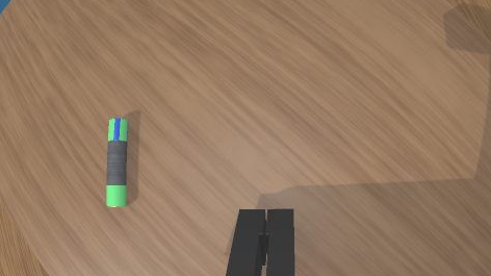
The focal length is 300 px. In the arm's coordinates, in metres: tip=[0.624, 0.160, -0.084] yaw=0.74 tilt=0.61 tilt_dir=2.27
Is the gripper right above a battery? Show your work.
Battery: pixel (117, 162)
Spot straight below the gripper: (268, 223)
Offset right in the image ≈ -0.074 m
Offset up in the image ≈ 0.028 m
Image right, in the arm's axes = (cos(yaw), sin(yaw)) = (cos(0.74), sin(0.74)) = (0.738, 0.674)
Image up, in the arm's axes = (-sin(yaw), cos(yaw)) = (-0.674, 0.738)
Move = offset right × image right + offset up × image up = -0.074 × (0.738, 0.674) + 0.028 × (-0.674, 0.738) = (-0.073, -0.029) m
New position = tip + move = (0.624, 0.160) + (-0.073, -0.029) = (0.551, 0.131) m
Length of the move = √((-0.073)² + (-0.029)²) = 0.079 m
Lined up (within 0.02 m)? 0.079 ≥ 0.02, so no
